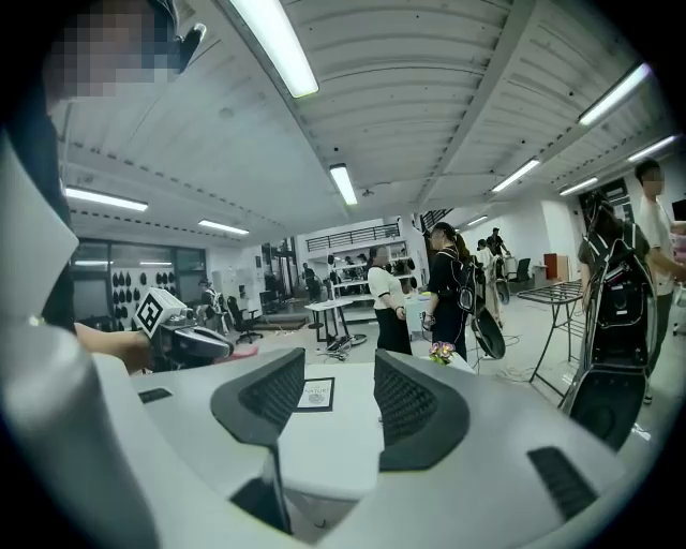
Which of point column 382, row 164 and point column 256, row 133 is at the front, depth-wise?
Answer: point column 256, row 133
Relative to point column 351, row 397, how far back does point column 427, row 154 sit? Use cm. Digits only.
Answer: 156
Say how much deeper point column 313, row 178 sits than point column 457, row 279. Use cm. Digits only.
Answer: 138
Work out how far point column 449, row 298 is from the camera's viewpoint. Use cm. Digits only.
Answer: 116
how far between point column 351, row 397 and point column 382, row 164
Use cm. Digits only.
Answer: 297
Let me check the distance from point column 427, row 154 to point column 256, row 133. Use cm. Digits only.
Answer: 247
